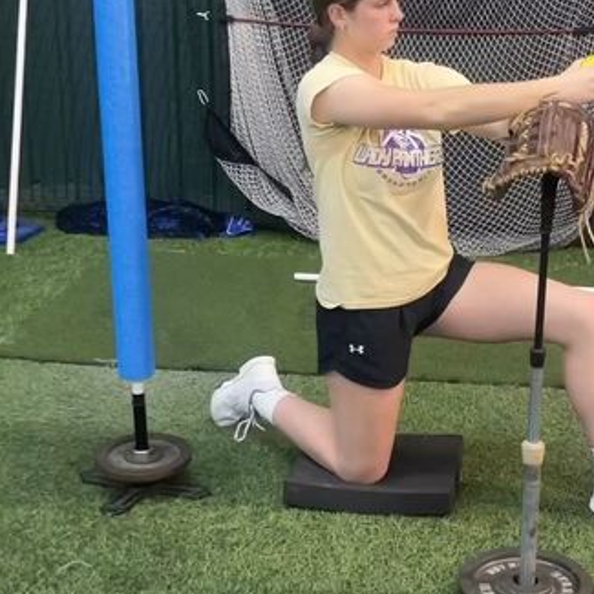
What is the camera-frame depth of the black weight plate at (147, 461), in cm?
280.5
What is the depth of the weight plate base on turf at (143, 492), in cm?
277.5
